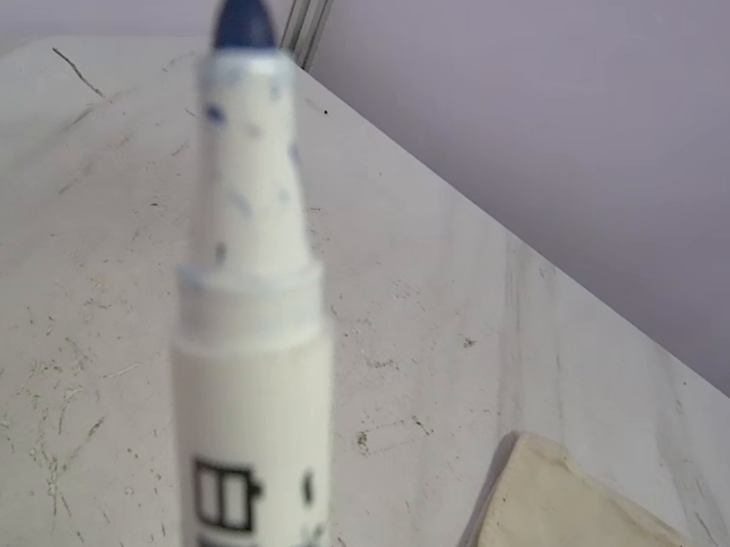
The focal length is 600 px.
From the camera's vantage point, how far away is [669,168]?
1.898 feet

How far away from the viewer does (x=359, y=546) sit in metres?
0.26

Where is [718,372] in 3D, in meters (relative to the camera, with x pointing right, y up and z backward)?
(0.307, -0.087, -0.590)

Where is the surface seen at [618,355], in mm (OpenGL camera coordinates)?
(189, -62, -499)

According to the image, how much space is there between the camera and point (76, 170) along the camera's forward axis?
36.8 cm

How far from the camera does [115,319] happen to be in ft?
0.96

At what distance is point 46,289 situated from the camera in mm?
286

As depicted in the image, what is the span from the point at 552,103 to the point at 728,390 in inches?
11.33

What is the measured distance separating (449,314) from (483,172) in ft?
0.86

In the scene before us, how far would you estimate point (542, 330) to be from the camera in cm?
47.9

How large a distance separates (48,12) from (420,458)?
1.433 ft

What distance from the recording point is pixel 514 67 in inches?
24.65

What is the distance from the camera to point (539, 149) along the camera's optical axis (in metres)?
0.63

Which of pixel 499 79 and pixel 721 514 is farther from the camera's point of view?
pixel 499 79

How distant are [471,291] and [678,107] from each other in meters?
0.24

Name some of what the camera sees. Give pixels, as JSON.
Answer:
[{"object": "uncapped pen", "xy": [249, 401]}]

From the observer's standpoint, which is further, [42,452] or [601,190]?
[601,190]

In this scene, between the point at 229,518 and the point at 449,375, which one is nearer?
the point at 229,518
